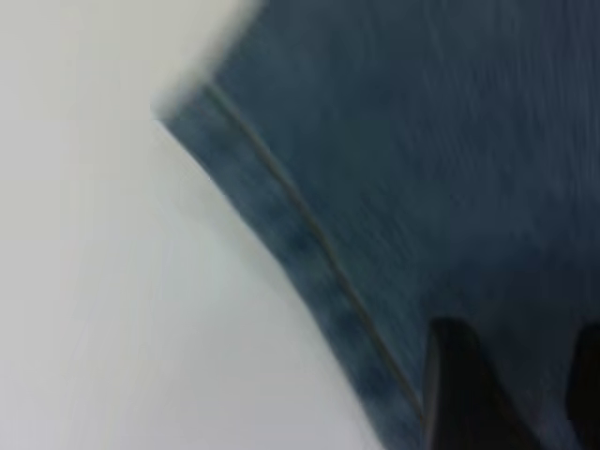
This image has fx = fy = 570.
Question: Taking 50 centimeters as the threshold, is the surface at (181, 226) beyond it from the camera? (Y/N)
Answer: N

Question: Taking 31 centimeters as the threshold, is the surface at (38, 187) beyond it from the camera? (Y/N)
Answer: N

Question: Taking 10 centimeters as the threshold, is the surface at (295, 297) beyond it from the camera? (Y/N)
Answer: Y

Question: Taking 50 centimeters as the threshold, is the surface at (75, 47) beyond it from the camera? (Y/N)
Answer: N

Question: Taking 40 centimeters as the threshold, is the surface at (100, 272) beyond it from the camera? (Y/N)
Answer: N

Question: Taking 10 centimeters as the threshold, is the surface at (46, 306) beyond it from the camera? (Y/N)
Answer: Y

